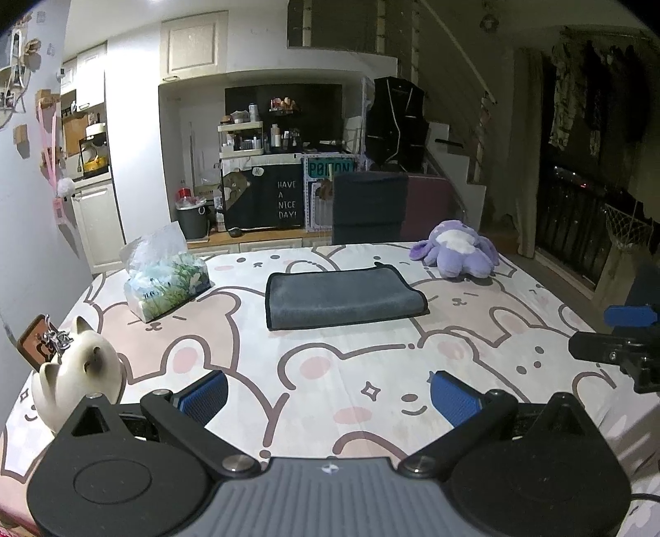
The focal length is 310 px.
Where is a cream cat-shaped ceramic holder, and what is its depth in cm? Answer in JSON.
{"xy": [74, 378], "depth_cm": 29.3}
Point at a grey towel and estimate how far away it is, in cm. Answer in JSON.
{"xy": [344, 295], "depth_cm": 61.2}
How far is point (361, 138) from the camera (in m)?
2.021
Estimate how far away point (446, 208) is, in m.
2.180
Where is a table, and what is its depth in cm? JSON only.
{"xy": [371, 371], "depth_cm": 45.5}
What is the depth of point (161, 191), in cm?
191.3
